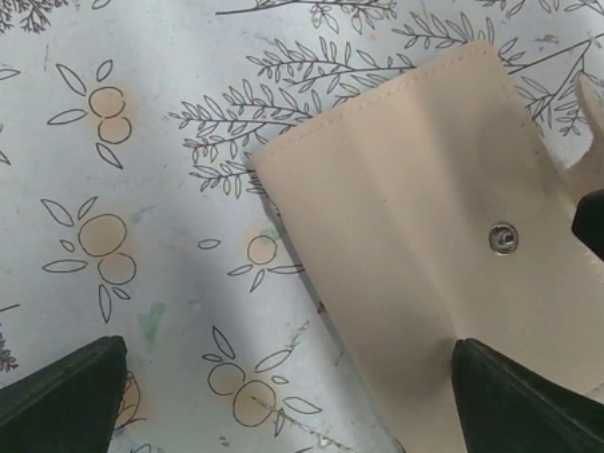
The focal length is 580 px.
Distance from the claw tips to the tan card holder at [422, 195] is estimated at 0.055m.
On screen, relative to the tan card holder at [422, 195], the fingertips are lower.
